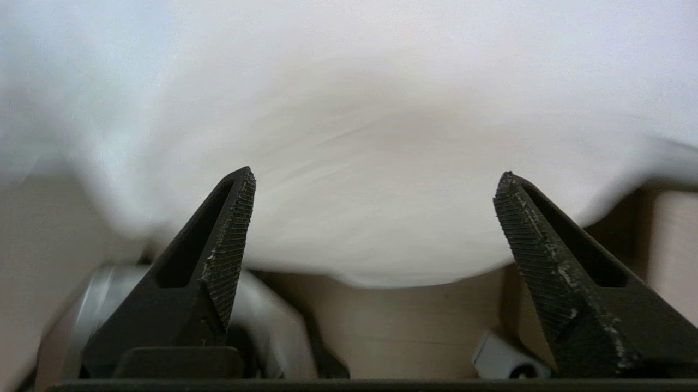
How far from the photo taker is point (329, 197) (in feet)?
0.860

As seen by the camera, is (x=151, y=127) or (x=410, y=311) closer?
(x=151, y=127)

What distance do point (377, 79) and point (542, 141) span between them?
0.415ft

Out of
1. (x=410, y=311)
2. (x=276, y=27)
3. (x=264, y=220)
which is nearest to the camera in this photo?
(x=276, y=27)

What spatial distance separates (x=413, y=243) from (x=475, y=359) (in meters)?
0.745

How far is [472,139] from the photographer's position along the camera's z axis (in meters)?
0.240

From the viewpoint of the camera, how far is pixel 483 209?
0.280 m

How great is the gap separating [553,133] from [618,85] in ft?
0.159

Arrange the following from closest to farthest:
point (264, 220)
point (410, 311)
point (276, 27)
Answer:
point (276, 27)
point (264, 220)
point (410, 311)

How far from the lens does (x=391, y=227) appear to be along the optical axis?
29.0 cm

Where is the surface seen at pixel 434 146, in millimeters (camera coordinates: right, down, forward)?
(58, -35, 241)

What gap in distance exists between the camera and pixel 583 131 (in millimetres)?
247

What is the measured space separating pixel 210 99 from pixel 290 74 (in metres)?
0.051

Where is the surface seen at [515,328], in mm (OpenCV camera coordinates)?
(390, 306, 825)

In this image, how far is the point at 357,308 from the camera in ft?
2.877

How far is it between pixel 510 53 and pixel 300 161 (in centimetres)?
14.9

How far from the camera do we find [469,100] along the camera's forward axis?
0.225 m

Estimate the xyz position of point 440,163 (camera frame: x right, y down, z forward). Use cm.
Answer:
(6.4, -2.4, 25.0)

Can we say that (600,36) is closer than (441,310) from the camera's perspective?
Yes

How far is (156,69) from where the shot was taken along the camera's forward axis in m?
0.206

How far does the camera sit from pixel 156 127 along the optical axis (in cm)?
21.7

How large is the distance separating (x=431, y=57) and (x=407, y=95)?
0.026m

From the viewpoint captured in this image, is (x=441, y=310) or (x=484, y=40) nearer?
(x=484, y=40)
